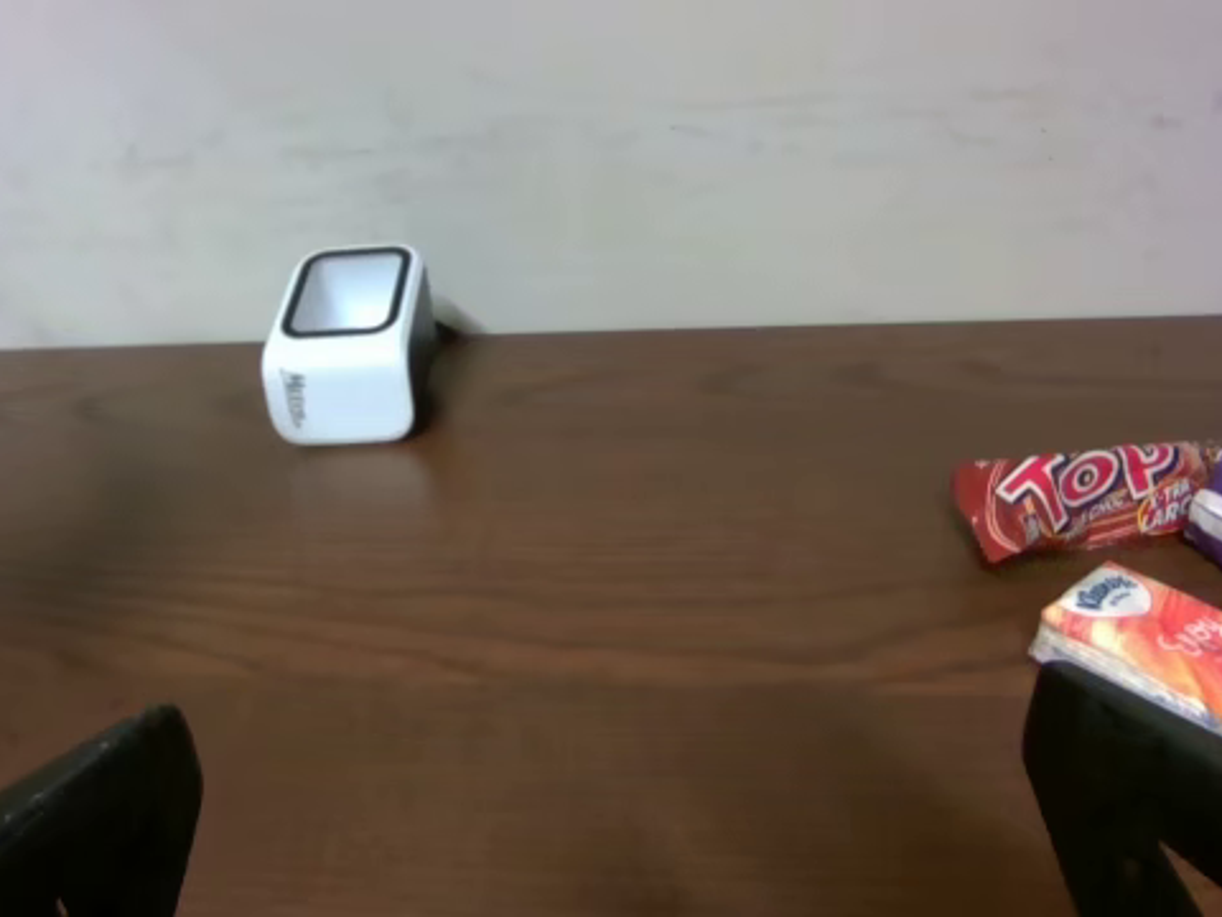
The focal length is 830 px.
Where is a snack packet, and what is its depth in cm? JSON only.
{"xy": [1060, 500], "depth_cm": 34.6}
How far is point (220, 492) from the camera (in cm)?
46.5
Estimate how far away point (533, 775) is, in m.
0.288
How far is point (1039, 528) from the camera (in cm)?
34.3
